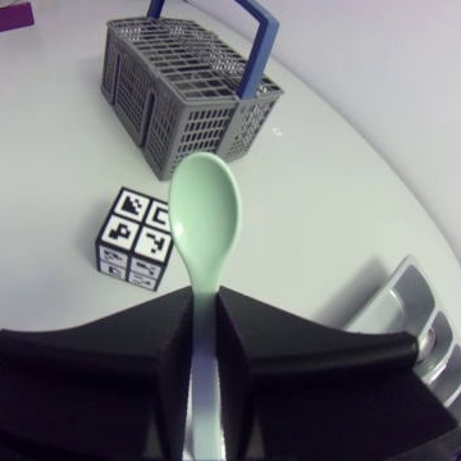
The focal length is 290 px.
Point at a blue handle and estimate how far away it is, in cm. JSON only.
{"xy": [266, 31], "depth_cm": 22.3}
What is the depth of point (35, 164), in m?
0.301
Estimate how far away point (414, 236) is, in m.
0.457
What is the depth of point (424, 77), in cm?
43.8
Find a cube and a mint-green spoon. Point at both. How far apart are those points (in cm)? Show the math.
Cube: at (133, 242), depth ~ 22.3 cm
Mint-green spoon: at (204, 196), depth ~ 10.3 cm
Offset in the image plane ~ 6.4 cm
Depth offset = 22.3 - 10.3 = 12.0 cm
Total distance = sqrt(offset in the image plane**2 + depth offset**2) = sqrt(6.4**2 + 12.0**2) = 13.6 cm
